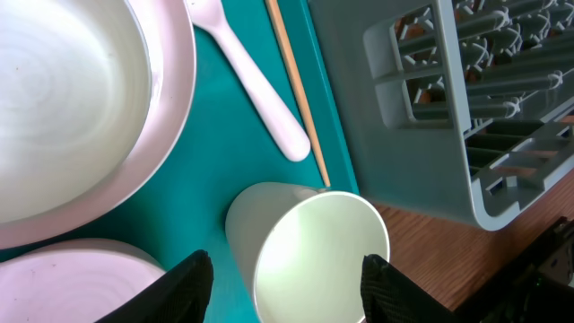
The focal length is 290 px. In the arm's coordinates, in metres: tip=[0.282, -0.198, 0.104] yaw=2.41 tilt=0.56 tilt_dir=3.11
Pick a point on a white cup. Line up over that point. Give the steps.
White cup: pixel (303, 232)
Spot straight below the gripper: (252, 233)
Offset right in the picture ≈ 0.054 m
Offset up in the picture ≈ -0.024 m
Picture right, in the arm's axes = (cos(yaw), sin(yaw)) = (cos(2.41), sin(2.41)) = (-0.744, 0.668)
Picture up, in the arm's axes = (-sin(yaw), cos(yaw)) = (-0.668, -0.744)
Move = offset right × picture right + offset up × picture up = 0.054 × (-0.744, 0.668) + (-0.024) × (-0.668, -0.744) = (-0.024, 0.054) m
New position = tip + move = (0.282, -0.198) + (-0.024, 0.054) = (0.258, -0.144) m
Length of the move = √((-0.024)² + 0.054²) = 0.059 m
Lined up to begin with (within 0.02 m)? 0.059 ≥ 0.02, so no
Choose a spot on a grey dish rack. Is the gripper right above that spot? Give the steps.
Grey dish rack: pixel (451, 77)
Spot straight below the gripper: (252, 233)
Offset right in the picture ≈ 0.092 m
Offset up in the picture ≈ 0.071 m
Picture right, in the arm's axes = (cos(yaw), sin(yaw)) = (cos(2.41), sin(2.41)) = (-0.744, 0.668)
Picture up, in the arm's axes = (-sin(yaw), cos(yaw)) = (-0.668, -0.744)
Move = offset right × picture right + offset up × picture up = 0.092 × (-0.744, 0.668) + 0.071 × (-0.668, -0.744) = (-0.116, 0.009) m
New position = tip + move = (0.282, -0.198) + (-0.116, 0.009) = (0.166, -0.189) m
Length of the move = √((-0.116)² + 0.009²) = 0.116 m
Lined up (within 0.02 m)? 0.116 ≥ 0.02, so no
